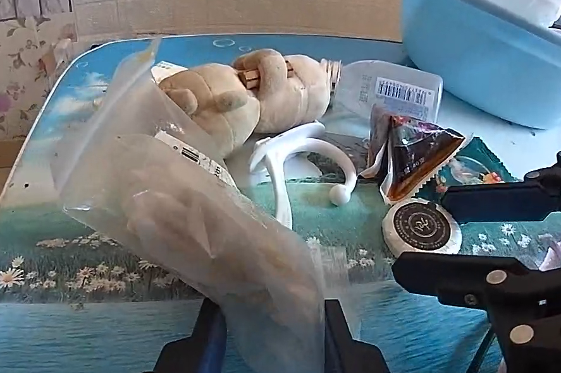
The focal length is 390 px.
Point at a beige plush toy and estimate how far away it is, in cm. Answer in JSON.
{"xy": [211, 94], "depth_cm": 17.0}
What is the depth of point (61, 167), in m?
0.107
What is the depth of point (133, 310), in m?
0.141
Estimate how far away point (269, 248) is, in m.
0.113
